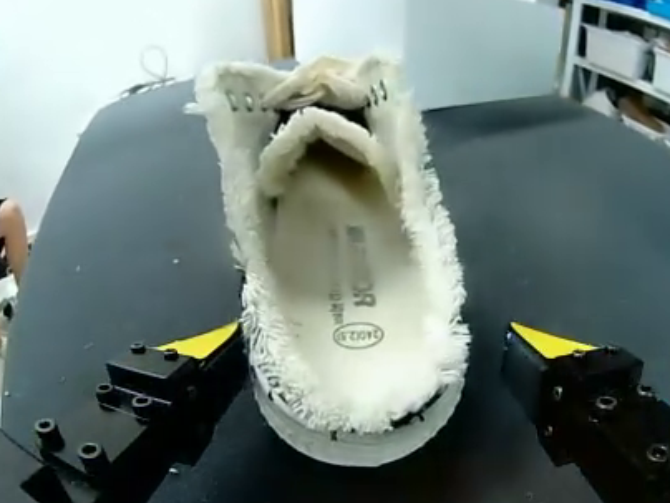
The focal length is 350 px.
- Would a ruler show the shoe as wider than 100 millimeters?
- no
